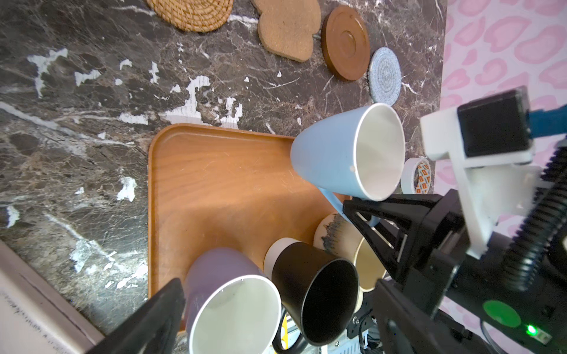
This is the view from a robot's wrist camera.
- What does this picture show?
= A black gripper is by a light blue mug above an orange-brown tray, with other mugs nearby and several coasters on a dark marbled surface.
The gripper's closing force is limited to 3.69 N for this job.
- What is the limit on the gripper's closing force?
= The closing force is limited to 3.69 N.
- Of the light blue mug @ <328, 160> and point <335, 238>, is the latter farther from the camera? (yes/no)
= Yes.
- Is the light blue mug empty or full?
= Empty
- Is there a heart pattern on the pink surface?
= Yes, it has hearts
